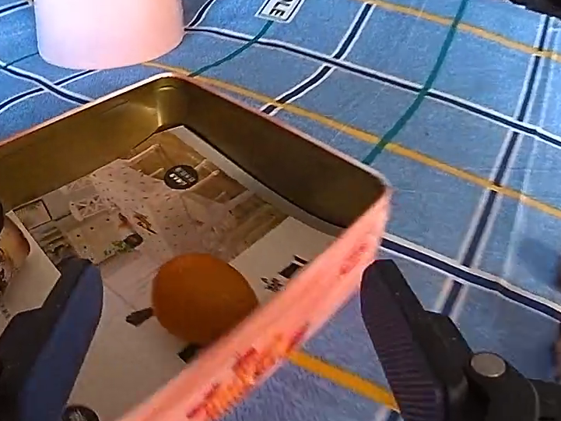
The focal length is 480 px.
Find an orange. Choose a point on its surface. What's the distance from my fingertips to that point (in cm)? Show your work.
Where the fingertips would meet: at (233, 274), depth ≈ 12.9 cm
Orange: at (199, 295), depth ≈ 16.7 cm
Ahead = object depth - fingertip depth = 16.7 - 12.9 = 3.8 cm
Right of the fingertips ≈ -1.2 cm
Down from the fingertips ≈ 1.9 cm
Total distance = √(ahead² + right² + down²) = √(3.8² + (-1.2)² + 1.9²) = 4.4 cm
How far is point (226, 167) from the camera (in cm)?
26.4
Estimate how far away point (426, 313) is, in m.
0.09
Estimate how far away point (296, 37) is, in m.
0.40
